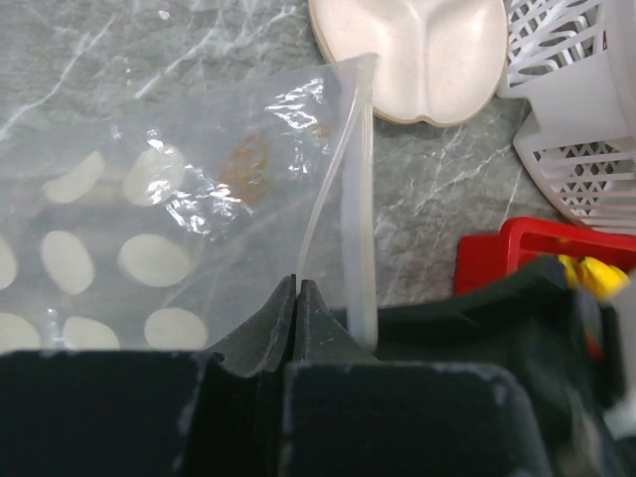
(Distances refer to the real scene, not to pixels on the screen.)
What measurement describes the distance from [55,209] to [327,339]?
25.2cm

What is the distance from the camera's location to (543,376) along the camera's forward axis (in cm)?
11.2

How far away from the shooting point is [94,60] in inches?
10.53

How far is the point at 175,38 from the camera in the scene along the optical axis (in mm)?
289

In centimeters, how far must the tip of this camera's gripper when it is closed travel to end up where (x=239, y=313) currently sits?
17.6

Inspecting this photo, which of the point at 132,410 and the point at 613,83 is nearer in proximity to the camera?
the point at 132,410

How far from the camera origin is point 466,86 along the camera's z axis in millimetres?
375

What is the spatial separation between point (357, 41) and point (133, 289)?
0.274 metres

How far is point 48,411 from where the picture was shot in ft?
0.099

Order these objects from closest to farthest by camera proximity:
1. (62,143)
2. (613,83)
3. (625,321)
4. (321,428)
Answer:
1. (321,428)
2. (625,321)
3. (62,143)
4. (613,83)

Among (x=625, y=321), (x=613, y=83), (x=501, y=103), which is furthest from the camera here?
(x=501, y=103)

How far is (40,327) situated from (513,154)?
468 millimetres

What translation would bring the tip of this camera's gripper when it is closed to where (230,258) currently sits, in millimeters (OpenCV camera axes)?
(-62, -4, 158)

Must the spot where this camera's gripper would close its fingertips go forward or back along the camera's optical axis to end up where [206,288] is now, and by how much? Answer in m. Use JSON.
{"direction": "forward", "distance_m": 0.151}

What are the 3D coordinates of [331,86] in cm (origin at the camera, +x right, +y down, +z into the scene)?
(1.3, -13.1, 32.9)

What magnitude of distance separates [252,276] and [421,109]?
0.204 meters

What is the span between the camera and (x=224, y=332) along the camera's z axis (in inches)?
12.07

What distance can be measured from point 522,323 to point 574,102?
287mm

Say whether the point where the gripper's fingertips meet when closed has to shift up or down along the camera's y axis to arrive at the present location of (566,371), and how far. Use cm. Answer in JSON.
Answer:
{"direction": "down", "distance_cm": 2.0}

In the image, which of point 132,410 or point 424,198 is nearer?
point 132,410

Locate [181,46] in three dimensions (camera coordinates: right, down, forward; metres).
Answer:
(-0.102, -0.147, 0.290)

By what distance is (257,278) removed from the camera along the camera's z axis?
317 millimetres

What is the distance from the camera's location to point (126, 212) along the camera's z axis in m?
0.277

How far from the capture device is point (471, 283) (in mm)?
370

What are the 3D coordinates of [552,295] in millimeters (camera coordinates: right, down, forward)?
(83, 19, 136)

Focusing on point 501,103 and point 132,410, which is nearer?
point 132,410

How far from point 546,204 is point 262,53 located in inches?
14.22
